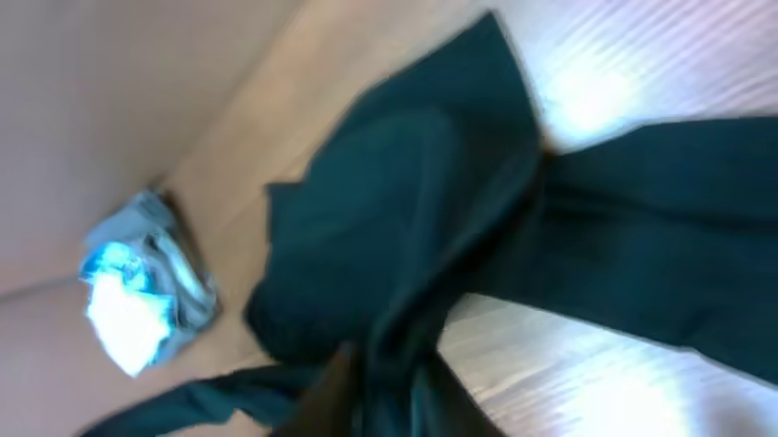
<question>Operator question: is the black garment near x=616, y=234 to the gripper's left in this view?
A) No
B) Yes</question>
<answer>A</answer>
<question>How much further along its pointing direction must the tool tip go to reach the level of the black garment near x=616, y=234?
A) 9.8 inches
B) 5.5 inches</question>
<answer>A</answer>
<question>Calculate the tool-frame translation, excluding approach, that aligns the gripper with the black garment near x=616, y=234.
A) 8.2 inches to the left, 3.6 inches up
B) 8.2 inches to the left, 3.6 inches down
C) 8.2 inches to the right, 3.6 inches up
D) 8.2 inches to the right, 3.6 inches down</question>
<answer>D</answer>
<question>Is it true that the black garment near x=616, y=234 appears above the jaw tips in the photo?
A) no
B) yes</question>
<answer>B</answer>
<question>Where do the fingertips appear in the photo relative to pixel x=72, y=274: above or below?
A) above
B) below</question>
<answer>B</answer>
